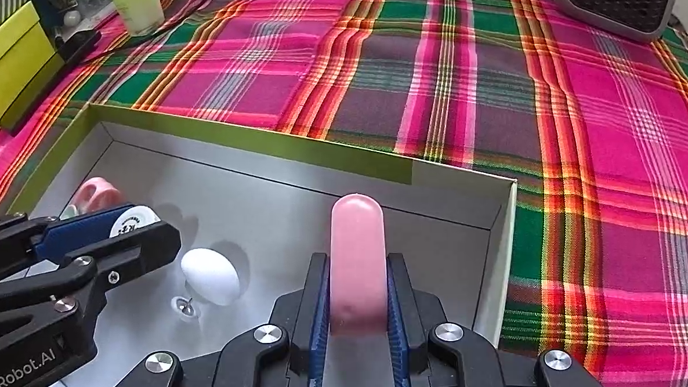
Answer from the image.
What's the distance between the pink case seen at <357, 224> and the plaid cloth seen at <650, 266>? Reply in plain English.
The segment joining the pink case seen at <357, 224> and the plaid cloth seen at <650, 266> has a length of 13.9 cm.
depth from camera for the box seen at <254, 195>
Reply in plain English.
The box seen at <254, 195> sits 16.4 cm from the camera.
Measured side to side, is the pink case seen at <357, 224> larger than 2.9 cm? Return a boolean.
false
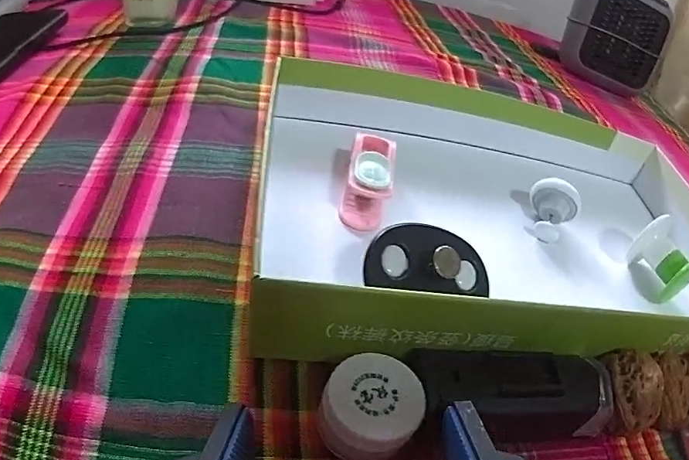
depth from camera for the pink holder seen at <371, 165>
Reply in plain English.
The pink holder seen at <371, 165> sits 18.2 cm from the camera.
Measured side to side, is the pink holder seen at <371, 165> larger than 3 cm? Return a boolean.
false
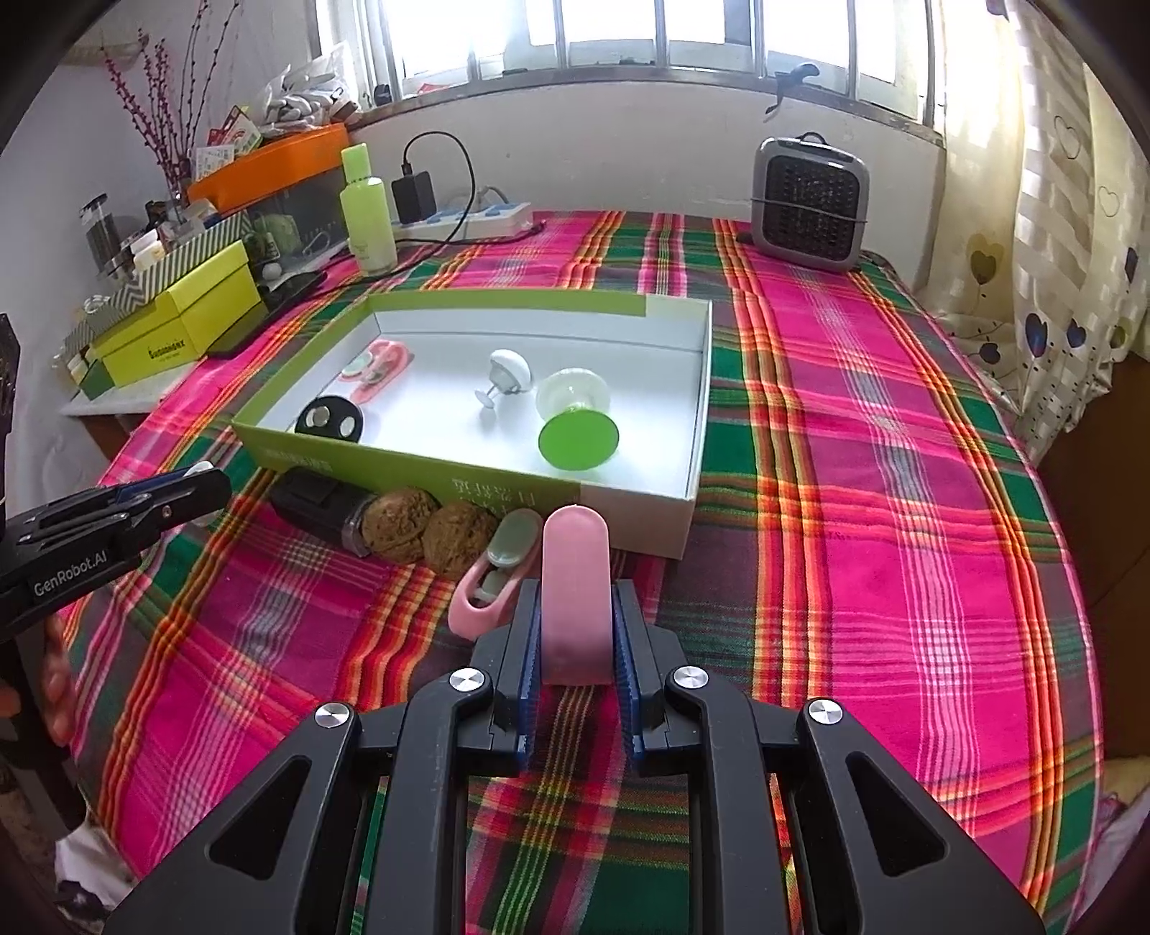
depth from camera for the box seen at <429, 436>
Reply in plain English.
The box seen at <429, 436> sits 22.0 cm from the camera.
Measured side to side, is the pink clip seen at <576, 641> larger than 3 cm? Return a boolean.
false
